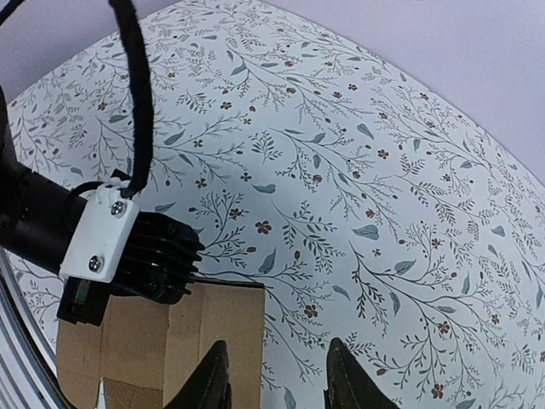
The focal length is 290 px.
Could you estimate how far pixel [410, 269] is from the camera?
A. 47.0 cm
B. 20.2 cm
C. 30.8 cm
C
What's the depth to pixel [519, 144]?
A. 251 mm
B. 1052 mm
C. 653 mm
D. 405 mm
D
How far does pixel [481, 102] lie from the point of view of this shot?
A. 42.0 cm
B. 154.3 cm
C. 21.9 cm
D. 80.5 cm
A
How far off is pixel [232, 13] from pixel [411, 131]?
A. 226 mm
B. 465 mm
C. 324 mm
B
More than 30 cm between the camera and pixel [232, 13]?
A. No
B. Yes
B
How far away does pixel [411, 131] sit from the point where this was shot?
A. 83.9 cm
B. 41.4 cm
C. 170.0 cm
B
